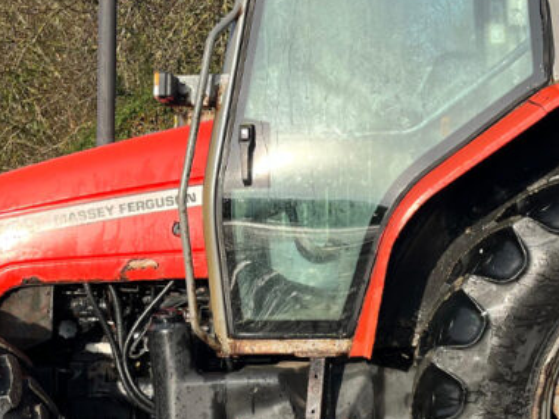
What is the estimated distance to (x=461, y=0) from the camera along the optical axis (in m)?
2.64

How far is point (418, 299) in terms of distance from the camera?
282 centimetres

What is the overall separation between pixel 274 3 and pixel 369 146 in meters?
0.48

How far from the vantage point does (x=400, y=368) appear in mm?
2844

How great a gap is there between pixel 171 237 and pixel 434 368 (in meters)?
1.02

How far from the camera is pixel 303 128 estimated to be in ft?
8.64

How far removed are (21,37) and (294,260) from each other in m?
7.85

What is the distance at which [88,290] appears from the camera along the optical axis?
3.08m

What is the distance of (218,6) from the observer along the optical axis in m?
9.21

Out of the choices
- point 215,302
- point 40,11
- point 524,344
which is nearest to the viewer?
point 524,344

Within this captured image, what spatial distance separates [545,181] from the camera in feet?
9.01

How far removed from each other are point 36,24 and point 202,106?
7.50 metres

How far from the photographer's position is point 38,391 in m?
2.71

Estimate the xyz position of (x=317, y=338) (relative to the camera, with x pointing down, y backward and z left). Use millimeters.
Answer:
(369, -2678, -107)

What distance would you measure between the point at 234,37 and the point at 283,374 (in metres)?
0.97

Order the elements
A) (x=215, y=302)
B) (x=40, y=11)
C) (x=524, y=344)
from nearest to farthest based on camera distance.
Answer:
(x=524, y=344)
(x=215, y=302)
(x=40, y=11)

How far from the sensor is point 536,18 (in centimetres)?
260

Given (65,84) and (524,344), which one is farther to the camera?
(65,84)

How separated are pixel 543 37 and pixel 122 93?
717cm

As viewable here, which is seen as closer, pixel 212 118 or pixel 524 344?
pixel 524 344

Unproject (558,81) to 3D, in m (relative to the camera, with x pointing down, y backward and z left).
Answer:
(-0.35, -2.60, -0.77)

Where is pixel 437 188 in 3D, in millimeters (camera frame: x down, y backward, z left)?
(-54, -2484, -418)
